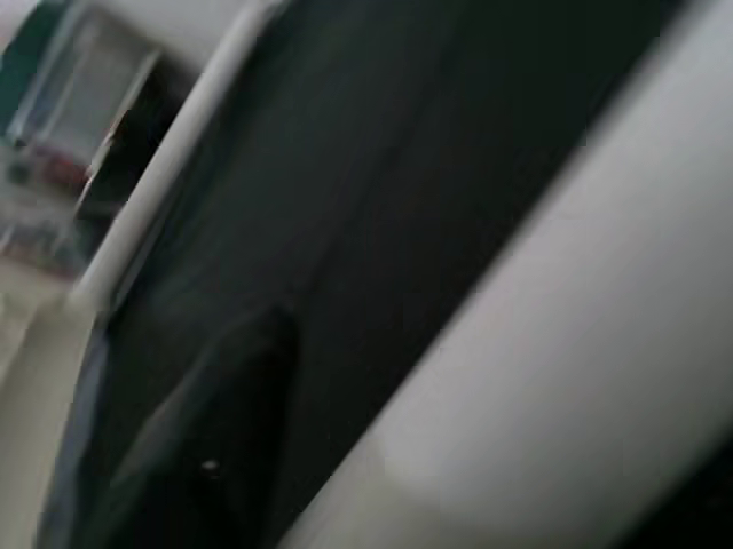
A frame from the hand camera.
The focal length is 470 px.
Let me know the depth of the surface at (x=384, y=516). 63 mm
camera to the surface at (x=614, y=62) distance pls 82 mm
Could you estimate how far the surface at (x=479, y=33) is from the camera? 144 mm
